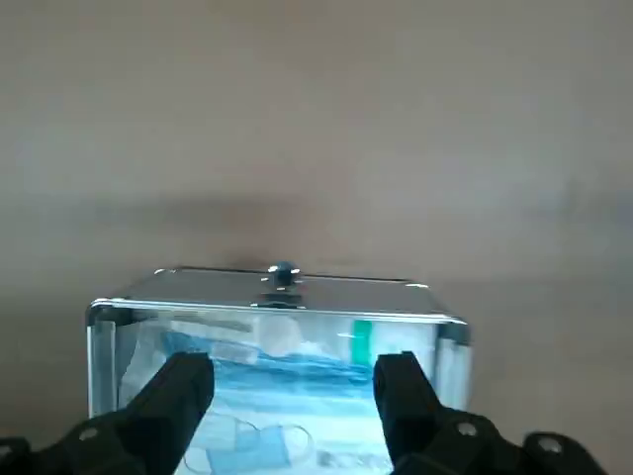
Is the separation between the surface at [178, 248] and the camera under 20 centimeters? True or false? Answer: false
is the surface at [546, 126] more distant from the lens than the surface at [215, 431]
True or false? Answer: true
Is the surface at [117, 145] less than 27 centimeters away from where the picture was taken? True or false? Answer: false
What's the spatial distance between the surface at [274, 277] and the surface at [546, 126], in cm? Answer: 28.1
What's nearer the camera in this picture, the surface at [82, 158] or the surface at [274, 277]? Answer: surface at [274, 277]
